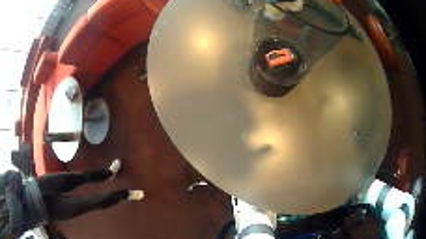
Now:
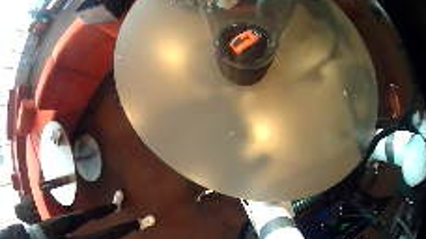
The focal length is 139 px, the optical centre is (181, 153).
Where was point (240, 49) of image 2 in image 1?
[273, 63]
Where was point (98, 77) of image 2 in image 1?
[126, 46]
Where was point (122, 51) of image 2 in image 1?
[160, 27]
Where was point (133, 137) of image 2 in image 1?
[146, 112]
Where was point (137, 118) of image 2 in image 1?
[159, 94]
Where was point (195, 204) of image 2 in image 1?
[186, 191]
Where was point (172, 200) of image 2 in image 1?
[166, 182]
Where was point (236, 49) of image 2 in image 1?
[270, 61]
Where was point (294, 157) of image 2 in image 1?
[291, 174]
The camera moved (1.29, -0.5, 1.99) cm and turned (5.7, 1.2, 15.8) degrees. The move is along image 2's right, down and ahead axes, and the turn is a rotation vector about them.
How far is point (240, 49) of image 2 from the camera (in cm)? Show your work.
In image 1: (273, 63)
Lens distortion: too large to triangulate
Depth by eye ≈ 15.0 cm
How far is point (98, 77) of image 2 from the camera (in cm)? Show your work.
In image 1: (126, 46)
Lens distortion: too large to triangulate
Depth by eye ≈ 121.2 cm
